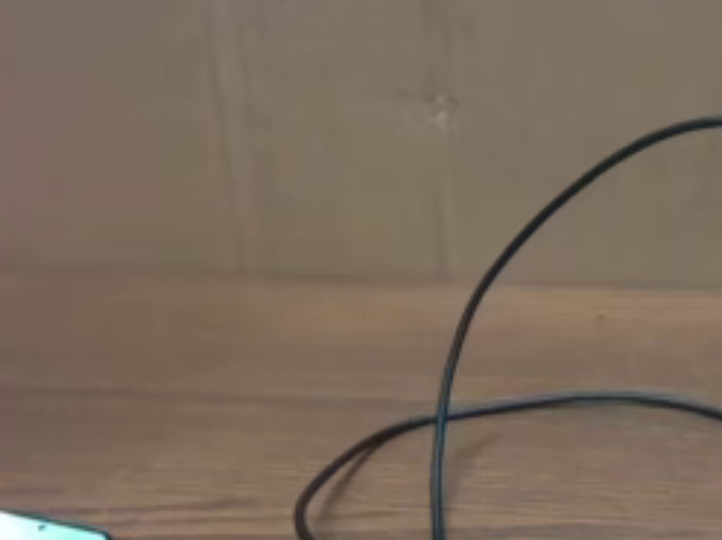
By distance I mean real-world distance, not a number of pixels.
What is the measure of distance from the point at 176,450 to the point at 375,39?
27.9 centimetres

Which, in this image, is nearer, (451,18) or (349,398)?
(349,398)

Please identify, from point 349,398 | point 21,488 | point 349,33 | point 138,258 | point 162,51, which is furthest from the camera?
point 138,258

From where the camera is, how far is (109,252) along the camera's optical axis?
73.6 cm

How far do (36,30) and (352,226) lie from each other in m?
0.239

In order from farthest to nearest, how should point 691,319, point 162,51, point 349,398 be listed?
point 162,51 → point 691,319 → point 349,398

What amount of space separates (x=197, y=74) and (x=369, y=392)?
259 mm

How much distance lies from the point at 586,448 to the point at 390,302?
0.221m

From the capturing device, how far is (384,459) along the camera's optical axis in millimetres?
461

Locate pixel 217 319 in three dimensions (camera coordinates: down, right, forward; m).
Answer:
(0.033, -0.088, 0.644)

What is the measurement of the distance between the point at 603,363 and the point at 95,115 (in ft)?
1.271

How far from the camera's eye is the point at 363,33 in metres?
0.611

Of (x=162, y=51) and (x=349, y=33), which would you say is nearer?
(x=349, y=33)

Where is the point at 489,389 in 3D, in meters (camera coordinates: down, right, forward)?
(0.065, 0.070, 0.511)

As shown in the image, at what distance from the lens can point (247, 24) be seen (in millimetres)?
635

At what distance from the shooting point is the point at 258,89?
649mm

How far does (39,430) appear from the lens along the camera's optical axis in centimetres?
53.5

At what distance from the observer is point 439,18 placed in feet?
1.942

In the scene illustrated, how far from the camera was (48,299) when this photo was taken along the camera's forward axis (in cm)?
70.9

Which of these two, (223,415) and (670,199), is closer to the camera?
(223,415)

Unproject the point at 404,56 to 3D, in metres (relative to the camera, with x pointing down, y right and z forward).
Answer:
(-0.132, 0.030, 0.608)

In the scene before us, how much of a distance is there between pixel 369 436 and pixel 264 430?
0.057m

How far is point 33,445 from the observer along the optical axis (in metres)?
0.520
